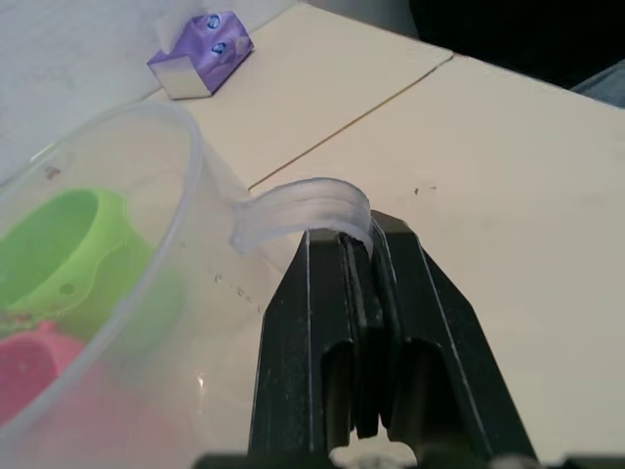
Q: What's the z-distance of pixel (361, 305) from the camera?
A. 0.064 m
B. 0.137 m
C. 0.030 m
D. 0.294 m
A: A
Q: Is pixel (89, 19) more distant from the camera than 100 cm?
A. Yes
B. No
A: B
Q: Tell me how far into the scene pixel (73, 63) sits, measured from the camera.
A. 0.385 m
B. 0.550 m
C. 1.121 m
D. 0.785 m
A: B
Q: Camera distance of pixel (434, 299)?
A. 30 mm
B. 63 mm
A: B
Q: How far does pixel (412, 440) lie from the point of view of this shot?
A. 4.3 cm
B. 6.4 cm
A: B
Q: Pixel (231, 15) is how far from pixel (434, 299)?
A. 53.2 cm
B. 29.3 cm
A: A
